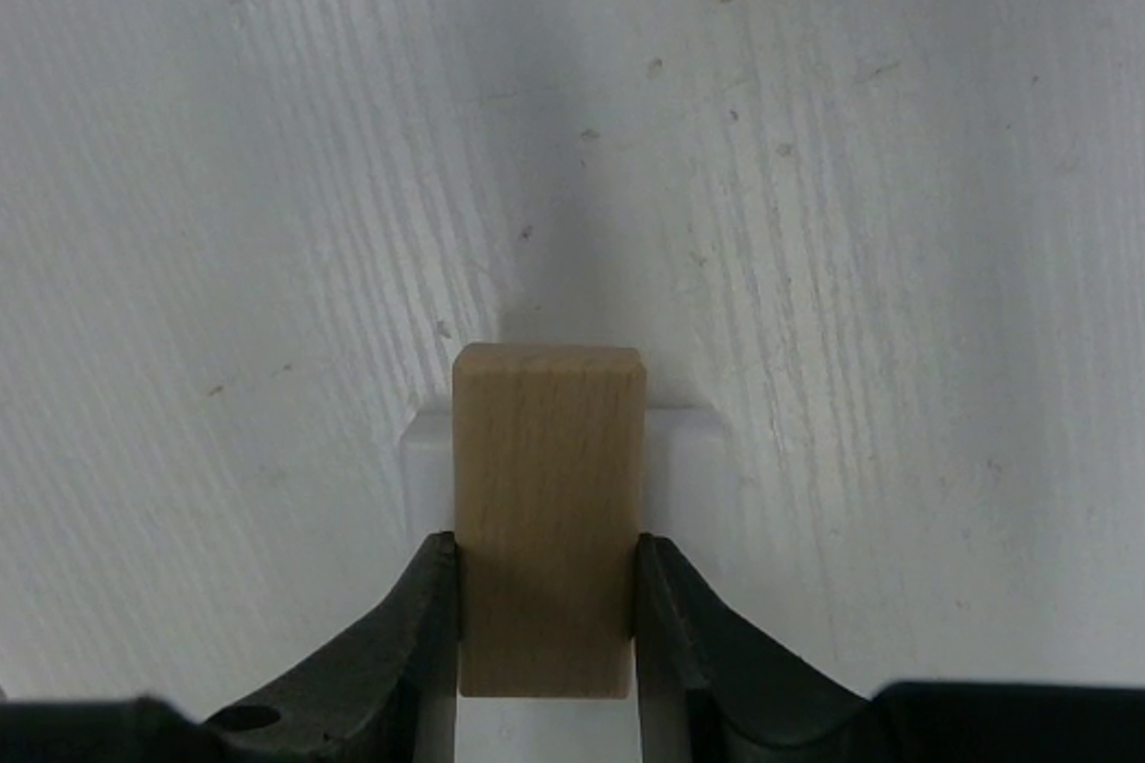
**How far does the plain rectangular tan wood block extend at its longest? Tell me briefly.**
I'd put the plain rectangular tan wood block at 2.2 inches.

**the plain rectangular tan wood block how wide
Tell me briefly.**
roughly 1.1 inches

**What's the z-distance of the plain rectangular tan wood block from the camera? Tell me briefly.**
5.1 inches from the camera.

